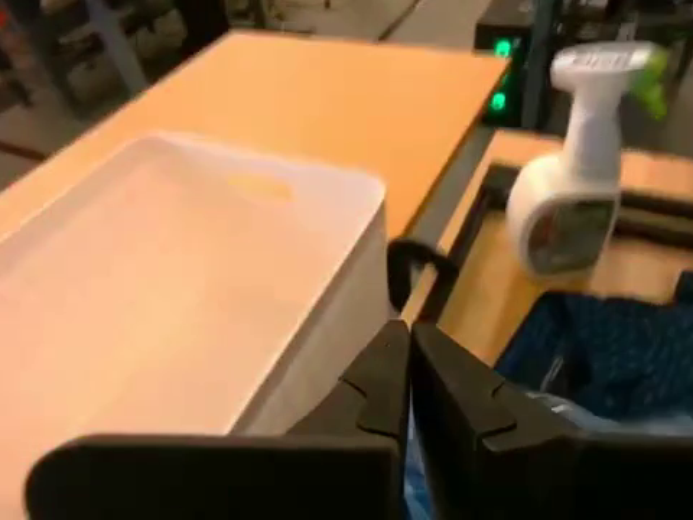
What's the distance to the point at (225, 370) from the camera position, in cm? Approximately 53.6 cm
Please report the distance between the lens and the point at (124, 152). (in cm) Approximately 48.3 cm
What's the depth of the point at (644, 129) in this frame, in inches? Approximately 73.3 in
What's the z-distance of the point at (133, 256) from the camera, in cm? Approximately 52.8 cm
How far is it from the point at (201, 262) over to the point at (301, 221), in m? Approximately 0.184 m
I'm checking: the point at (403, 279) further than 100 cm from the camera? No
